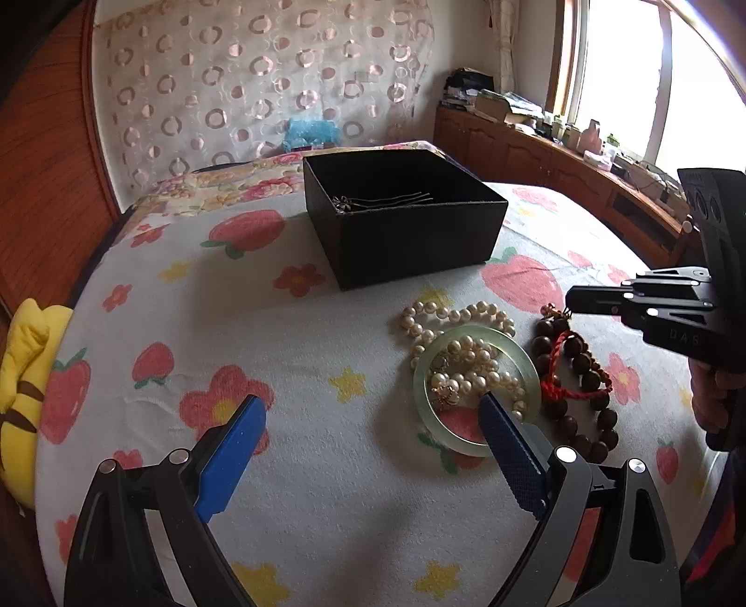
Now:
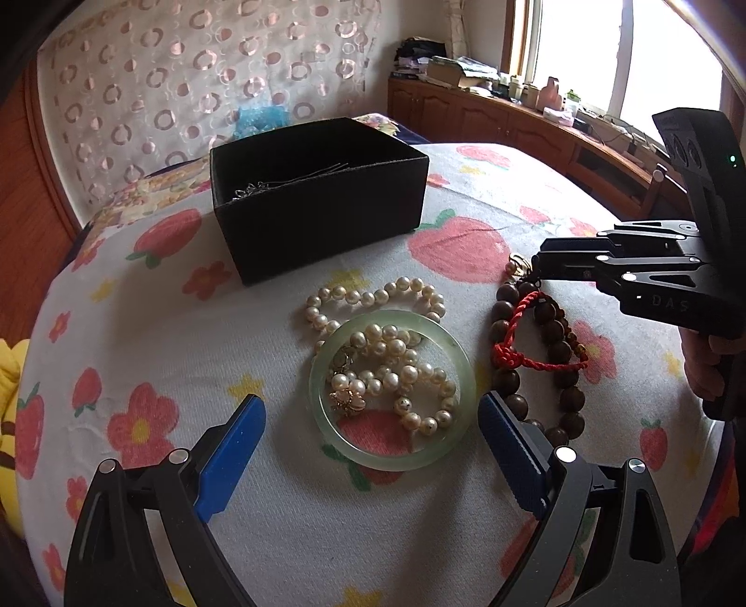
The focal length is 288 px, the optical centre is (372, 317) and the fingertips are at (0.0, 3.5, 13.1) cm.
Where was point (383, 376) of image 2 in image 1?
[472, 379]
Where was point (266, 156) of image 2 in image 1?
[355, 175]
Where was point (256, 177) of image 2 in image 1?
[340, 192]
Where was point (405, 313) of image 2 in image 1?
[489, 330]
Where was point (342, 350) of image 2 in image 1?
[440, 355]
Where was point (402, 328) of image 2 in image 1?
[486, 342]
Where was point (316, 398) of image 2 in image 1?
[423, 391]
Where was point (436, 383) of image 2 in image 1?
[510, 389]
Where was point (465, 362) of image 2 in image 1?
[534, 374]
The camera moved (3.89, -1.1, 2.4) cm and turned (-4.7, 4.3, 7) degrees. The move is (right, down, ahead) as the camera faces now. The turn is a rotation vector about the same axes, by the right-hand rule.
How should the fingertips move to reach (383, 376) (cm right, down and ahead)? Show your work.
In image 1: (472, 379)
Lens distortion: too large to triangulate
Depth by eye ≈ 12.3 cm
Right of the camera = (x − centre x) × depth / focal length = (383 − 372) × 12.3 / 288 = 0.5 cm
Down from the camera = (y − centre y) × depth / focal length = (376 − 317) × 12.3 / 288 = 2.5 cm
From the fingertips = (right, down, depth) − fingertips = (0.5, 2.5, 12.3) − (0.0, 3.5, 13.1) = (0.5, -1.0, -0.8) cm
Is that point where the fingertips would close? maybe
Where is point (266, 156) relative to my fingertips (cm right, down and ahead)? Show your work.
In image 1: (355, 175)
Lens distortion: too large to triangulate
Depth by eye ≈ 21.0 cm
Right of the camera ≈ -9.2 cm
Down from the camera ≈ -14.1 cm
From the fingertips = (right, down, depth) − fingertips = (-9.2, -14.1, 21.0) − (0.0, 3.5, 13.1) = (-9.2, -17.6, 7.9) cm
Is that point where the fingertips would close? no
